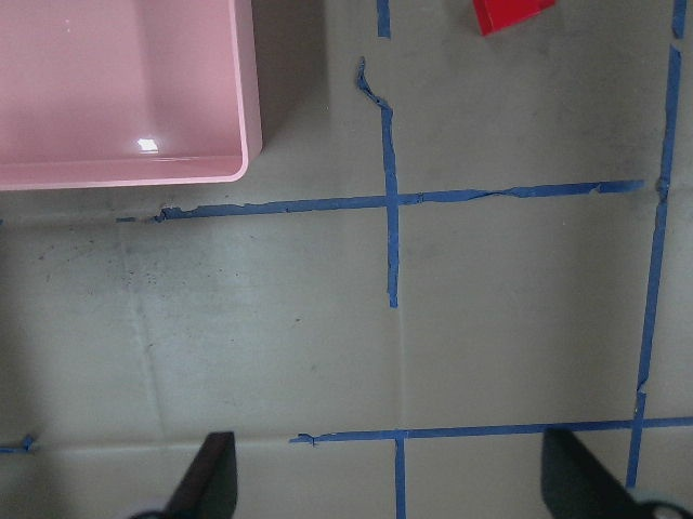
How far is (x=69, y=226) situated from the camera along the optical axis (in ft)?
1.514

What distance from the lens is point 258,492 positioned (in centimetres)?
53.3

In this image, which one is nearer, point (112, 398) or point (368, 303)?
point (368, 303)

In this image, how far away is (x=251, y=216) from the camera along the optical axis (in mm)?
455

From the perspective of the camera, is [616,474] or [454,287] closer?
[454,287]

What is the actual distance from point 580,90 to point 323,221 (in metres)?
0.245

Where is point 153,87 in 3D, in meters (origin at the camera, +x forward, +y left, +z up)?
(0.425, 0.165, 0.146)

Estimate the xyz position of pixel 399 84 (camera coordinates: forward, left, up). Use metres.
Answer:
(0.422, -0.042, 0.147)

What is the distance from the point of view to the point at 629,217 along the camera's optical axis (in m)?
0.448

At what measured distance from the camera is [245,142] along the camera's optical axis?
0.337m

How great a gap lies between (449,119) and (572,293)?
19.8 centimetres

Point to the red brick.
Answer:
(511, 14)

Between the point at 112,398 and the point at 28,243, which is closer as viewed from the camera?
the point at 28,243

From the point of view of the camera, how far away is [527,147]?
0.434 m

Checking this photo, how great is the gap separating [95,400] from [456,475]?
1.237 ft

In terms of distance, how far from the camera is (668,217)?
0.448 meters

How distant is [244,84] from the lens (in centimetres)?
34.9

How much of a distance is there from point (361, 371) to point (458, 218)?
0.175m
